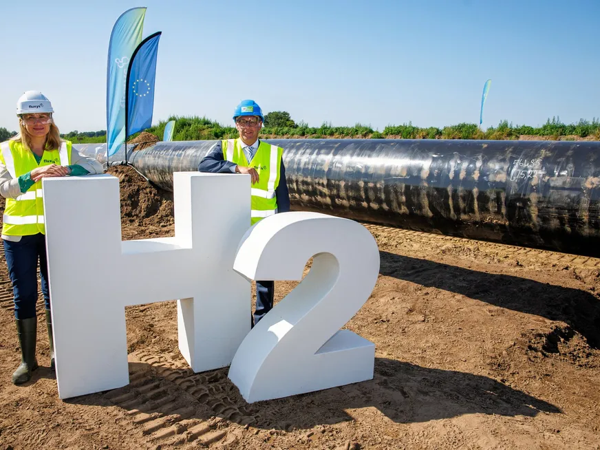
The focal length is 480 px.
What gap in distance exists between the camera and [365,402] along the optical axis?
3.19m

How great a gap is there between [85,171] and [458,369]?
10.4ft

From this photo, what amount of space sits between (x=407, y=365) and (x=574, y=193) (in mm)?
1992

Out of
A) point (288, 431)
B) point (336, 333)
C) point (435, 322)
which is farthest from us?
point (435, 322)

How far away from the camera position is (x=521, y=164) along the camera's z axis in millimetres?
4386

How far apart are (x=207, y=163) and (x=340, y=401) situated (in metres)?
2.05

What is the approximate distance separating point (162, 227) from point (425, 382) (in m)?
6.83

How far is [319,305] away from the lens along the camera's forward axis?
3.24m

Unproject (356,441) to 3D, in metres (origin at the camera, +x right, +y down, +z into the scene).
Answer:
(0.32, 1.23, 2.73)

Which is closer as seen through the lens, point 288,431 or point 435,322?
point 288,431

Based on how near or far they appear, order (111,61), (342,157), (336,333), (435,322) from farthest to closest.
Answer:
(111,61)
(342,157)
(435,322)
(336,333)

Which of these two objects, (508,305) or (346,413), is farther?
(508,305)

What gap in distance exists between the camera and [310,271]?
11.9 feet

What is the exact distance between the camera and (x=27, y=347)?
3.43 metres

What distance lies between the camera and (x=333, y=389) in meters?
3.42

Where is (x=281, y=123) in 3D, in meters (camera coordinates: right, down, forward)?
(-1.22, -6.76, 31.82)

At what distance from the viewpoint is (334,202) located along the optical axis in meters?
6.04

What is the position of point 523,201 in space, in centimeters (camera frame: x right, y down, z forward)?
(199, -21, 431)

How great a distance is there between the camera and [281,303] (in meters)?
3.43

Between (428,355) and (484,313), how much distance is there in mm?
1139

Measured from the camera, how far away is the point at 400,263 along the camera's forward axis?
652 cm

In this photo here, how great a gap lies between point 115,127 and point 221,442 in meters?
9.30

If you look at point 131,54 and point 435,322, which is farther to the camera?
point 131,54
